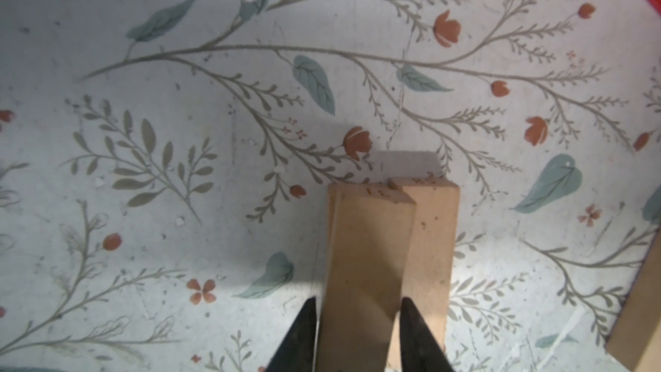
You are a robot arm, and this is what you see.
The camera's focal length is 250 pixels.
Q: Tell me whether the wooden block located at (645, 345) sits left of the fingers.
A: no
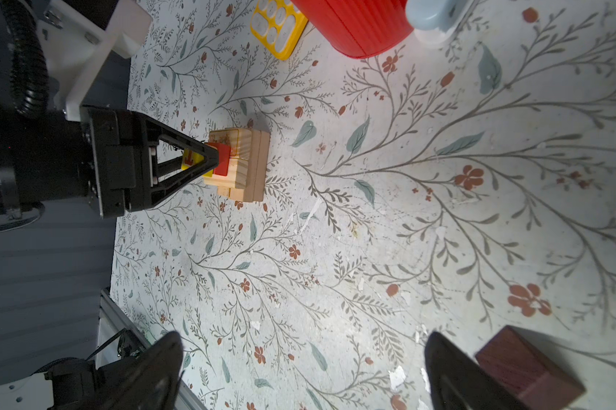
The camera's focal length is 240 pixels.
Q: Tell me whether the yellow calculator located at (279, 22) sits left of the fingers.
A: yes
